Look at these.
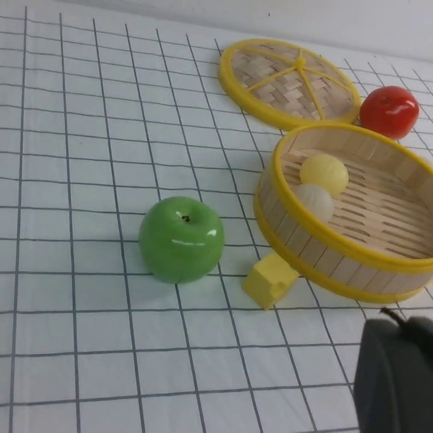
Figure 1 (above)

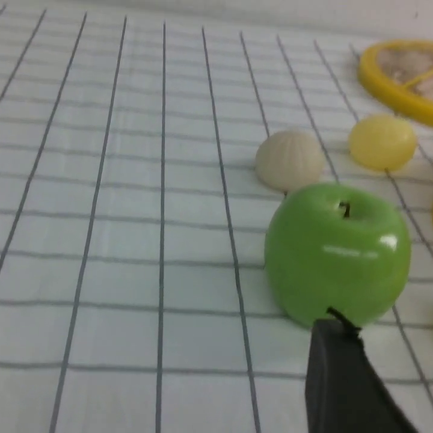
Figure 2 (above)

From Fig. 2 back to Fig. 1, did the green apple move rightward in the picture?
no
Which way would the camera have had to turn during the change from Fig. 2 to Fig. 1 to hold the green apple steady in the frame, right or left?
left
